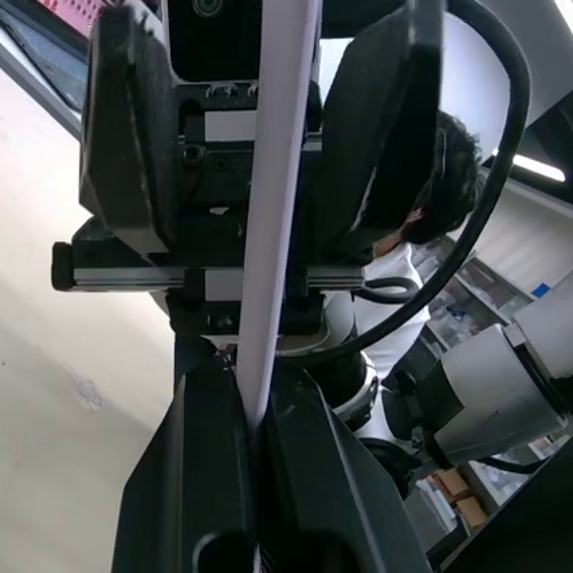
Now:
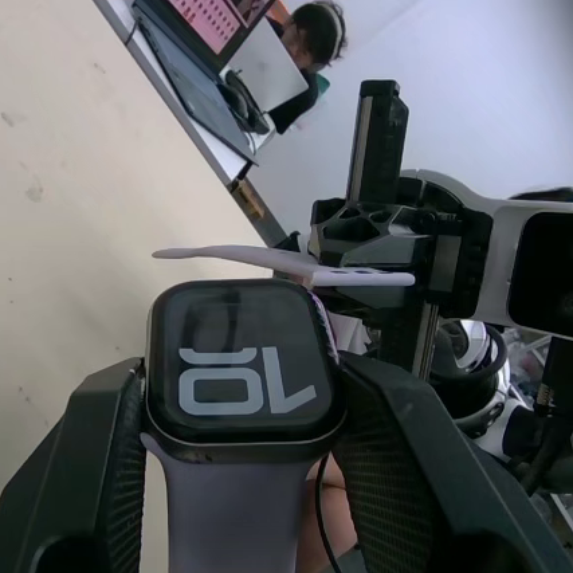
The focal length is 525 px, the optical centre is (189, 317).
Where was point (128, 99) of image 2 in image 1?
out of view
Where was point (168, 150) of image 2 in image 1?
[40, 152]
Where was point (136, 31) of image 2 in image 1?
out of view
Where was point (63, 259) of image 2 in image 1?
out of view
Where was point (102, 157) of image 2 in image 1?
out of view
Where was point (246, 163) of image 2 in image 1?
hidden
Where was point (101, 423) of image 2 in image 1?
on the gripper
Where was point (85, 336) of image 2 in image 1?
out of view
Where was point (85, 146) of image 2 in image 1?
out of view
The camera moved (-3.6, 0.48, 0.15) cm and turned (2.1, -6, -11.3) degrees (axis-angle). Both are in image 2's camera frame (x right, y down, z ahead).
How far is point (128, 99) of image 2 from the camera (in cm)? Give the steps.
Match in image 1: out of view, so can't triangulate
Depth: about 47.3 cm
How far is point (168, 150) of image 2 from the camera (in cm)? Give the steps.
Match in image 1: (40, 152)
Lens distortion: small
Corrected for the turn = (40, 152) rotated by (-2.1, 6, 11.3) degrees = (131, 156)
Disparity in x = 131 - 168 = -37 px
Pixels from centre = 131 - 189 = -58 px
Depth = (focal length * move right - pixels from centre * move ahead) / disparity = (525 * (-3.6) - (-58) * 0.15) / (-37) = (-1890 - (-8.7)) / (-37) = -1881.3 / (-37) = 50.8 cm
